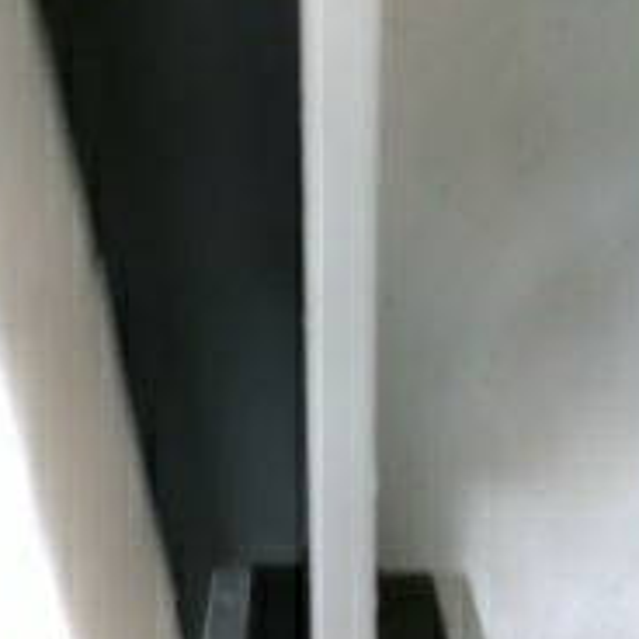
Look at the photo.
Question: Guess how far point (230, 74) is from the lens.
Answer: 10.3 cm

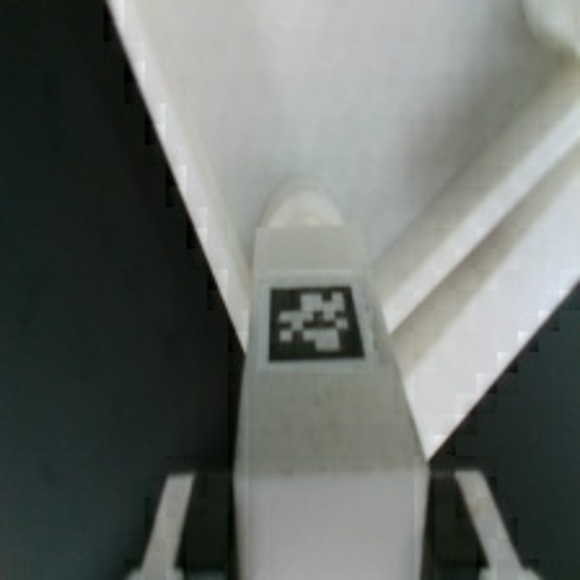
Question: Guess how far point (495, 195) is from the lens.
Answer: 14.2 cm

